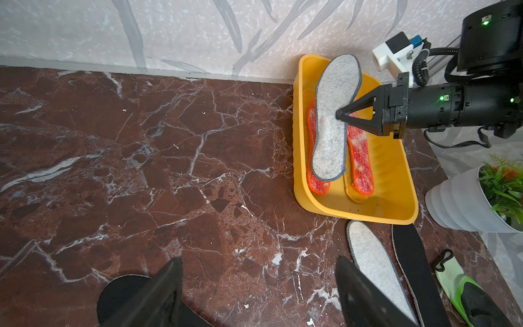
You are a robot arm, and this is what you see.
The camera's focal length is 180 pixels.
(1) What's the forward offset of the yellow storage box located at (391, 206) from the fingertips along the tool axis? (in meters) Leave out the unit.
Solution: 0.25
(2) Which way is the yellow storage box located at (391, 206) from the gripper, left or right?
Solution: right
